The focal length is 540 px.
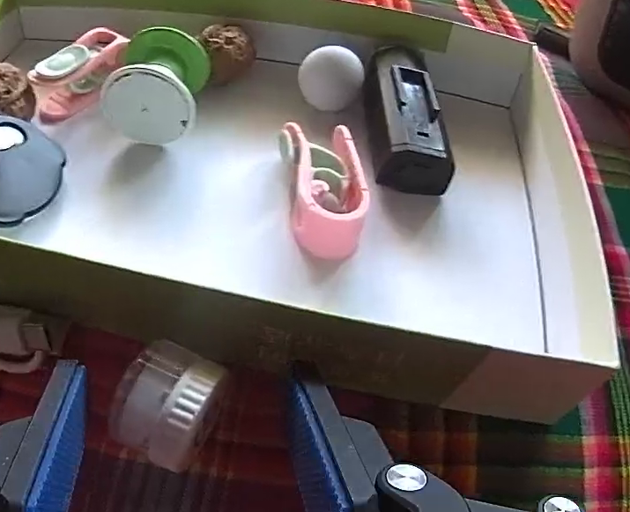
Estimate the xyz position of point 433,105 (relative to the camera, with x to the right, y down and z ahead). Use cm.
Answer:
(4.3, -5.1, 18.3)

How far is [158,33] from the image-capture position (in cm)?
17.7

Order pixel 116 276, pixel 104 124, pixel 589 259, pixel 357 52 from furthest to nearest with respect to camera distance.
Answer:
pixel 357 52, pixel 104 124, pixel 589 259, pixel 116 276

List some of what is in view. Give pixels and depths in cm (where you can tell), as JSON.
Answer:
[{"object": "black battery pack", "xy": [410, 120], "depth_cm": 17.9}, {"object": "bundled white cord", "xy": [0, 331]}, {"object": "black disc", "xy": [0, 168], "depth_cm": 14.8}, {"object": "shallow open box", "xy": [573, 265], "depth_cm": 14.9}, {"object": "small white knob", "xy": [172, 411], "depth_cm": 10.4}, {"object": "white ball", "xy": [330, 76], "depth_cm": 19.4}]

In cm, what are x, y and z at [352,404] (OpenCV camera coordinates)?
(1.1, 3.8, 13.8)

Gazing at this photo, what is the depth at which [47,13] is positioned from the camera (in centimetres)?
21.1

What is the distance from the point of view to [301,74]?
0.196 meters

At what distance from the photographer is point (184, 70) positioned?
0.186m

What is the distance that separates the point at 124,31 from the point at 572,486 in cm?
24.3

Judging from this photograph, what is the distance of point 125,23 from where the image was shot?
214mm

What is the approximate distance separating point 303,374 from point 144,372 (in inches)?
1.34

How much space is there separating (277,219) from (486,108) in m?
0.115

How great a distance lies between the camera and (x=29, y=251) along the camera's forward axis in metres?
0.112

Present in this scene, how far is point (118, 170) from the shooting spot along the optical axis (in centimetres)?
17.6

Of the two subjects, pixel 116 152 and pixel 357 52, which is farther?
pixel 357 52

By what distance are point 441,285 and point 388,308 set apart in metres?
0.020

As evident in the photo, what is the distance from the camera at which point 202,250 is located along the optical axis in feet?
0.527

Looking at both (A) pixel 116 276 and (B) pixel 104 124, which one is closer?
(A) pixel 116 276
